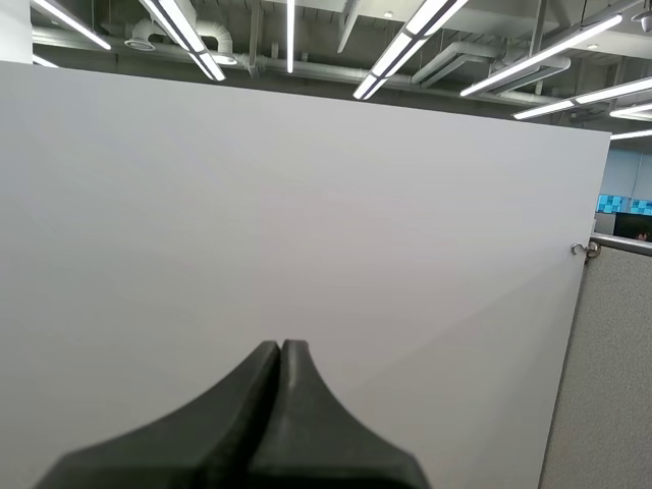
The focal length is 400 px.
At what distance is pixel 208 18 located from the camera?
11.599 ft

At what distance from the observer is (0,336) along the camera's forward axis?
1.635 feet

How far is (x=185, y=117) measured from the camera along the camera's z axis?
1.533ft

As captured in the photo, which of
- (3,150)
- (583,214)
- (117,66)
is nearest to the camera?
(3,150)

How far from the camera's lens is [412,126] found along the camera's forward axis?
0.482 meters

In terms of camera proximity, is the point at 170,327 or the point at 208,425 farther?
the point at 170,327

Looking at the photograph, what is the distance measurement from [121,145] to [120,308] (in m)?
0.203

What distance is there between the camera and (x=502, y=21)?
309.2 centimetres

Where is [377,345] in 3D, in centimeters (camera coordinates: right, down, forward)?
(6.5, 13.0, 52.7)

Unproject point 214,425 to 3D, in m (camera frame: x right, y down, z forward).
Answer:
(-0.018, 0.028, 0.063)

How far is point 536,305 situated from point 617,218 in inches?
90.57

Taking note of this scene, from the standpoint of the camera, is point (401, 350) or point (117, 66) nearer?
point (401, 350)

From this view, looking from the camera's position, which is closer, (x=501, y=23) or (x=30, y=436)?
(x=30, y=436)

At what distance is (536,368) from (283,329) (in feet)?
1.163

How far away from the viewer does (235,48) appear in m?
3.796

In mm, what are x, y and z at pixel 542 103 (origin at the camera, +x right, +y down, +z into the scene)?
(2298, -1562, 4204)

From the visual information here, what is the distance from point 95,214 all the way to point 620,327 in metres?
0.650

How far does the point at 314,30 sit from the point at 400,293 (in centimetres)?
405.0

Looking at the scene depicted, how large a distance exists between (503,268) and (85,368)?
22.25 inches

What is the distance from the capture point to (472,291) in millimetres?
522

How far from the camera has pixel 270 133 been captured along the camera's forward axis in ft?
1.560

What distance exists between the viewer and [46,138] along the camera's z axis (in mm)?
462

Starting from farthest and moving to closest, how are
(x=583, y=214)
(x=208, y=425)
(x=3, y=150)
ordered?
1. (x=583, y=214)
2. (x=3, y=150)
3. (x=208, y=425)
